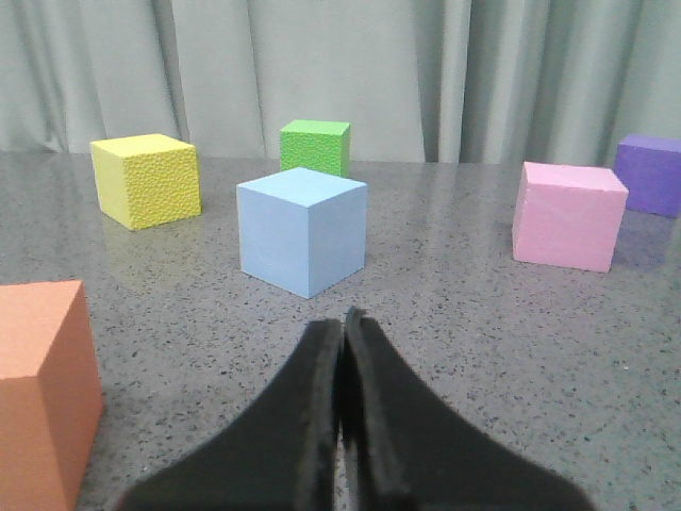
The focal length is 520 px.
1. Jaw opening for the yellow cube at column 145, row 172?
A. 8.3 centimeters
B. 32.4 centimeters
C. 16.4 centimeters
A.
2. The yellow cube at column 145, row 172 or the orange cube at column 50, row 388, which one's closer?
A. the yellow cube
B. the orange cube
B.
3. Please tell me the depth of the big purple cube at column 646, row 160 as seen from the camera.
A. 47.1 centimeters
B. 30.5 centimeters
A.
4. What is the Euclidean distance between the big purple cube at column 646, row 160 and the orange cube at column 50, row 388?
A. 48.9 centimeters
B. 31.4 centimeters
A.
